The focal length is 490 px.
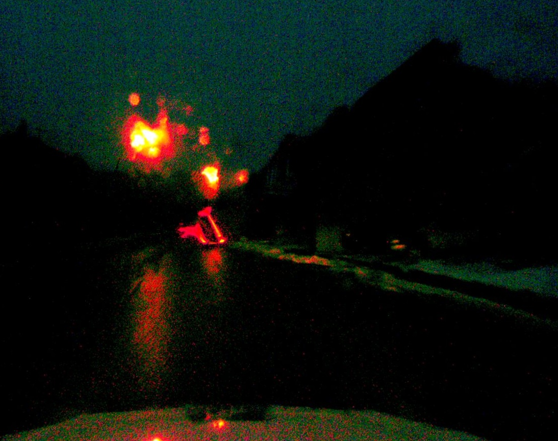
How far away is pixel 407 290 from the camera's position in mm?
11099

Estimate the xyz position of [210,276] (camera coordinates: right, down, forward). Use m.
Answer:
(-1.95, 1.54, 13.63)

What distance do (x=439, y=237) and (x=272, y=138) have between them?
20.6 meters

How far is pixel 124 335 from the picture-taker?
21.6 ft

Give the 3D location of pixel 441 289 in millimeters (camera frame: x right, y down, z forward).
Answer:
(3367, 1426, 10899)

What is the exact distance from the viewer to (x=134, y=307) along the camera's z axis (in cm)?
874

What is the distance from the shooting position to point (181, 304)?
9.14 meters

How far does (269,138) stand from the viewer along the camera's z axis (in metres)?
36.3

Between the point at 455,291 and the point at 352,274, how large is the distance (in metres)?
4.23

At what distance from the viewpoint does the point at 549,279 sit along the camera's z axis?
10.9m

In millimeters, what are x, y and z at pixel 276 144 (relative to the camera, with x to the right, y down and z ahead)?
(-334, -5458, 35721)

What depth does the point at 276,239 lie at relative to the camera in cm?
3070

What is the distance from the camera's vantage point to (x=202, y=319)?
758 cm

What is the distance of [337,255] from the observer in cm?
2075
